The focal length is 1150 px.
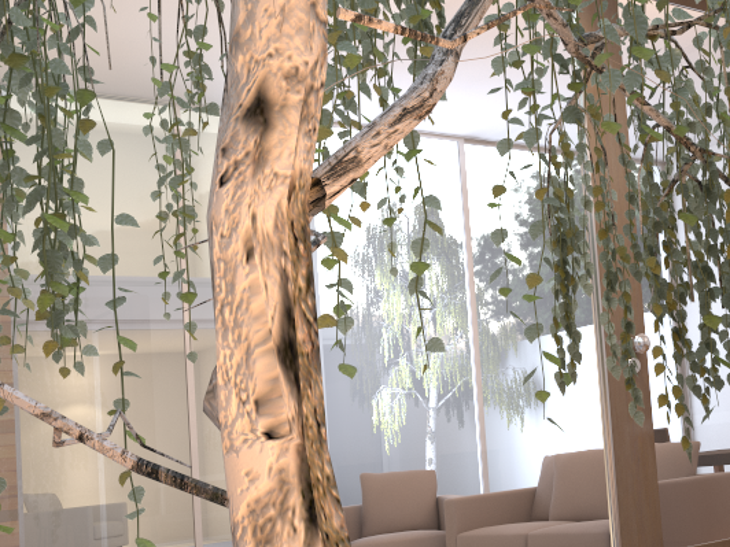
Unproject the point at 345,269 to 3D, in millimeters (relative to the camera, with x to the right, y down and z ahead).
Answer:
(-53, -11, 3686)

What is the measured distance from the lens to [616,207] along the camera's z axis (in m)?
4.24

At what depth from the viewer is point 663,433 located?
4.18 m

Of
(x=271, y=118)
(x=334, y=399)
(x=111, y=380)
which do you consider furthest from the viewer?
(x=334, y=399)

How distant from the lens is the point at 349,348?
3645 mm

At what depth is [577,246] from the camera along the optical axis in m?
1.98

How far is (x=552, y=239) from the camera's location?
1985 millimetres

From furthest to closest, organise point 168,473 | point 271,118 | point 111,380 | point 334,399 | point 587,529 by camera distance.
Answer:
point 587,529 → point 334,399 → point 111,380 → point 168,473 → point 271,118

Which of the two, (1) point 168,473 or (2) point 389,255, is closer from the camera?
(1) point 168,473

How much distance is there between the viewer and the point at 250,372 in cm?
97

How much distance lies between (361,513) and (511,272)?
0.96 meters

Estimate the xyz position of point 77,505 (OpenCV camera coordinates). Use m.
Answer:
(-0.69, 0.59, 3.22)

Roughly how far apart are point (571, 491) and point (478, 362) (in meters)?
0.58

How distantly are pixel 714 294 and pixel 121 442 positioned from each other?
80.2 inches

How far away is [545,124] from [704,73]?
248 cm

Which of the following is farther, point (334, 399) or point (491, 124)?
point (491, 124)

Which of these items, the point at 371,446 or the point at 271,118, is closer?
the point at 271,118

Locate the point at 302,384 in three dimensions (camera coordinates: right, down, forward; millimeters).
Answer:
(-46, 90, 974)

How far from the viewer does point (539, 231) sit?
1693 mm

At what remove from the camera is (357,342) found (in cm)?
366

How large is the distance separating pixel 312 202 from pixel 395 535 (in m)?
2.70

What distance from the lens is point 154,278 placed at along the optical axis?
11.2 feet

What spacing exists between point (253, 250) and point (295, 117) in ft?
0.39
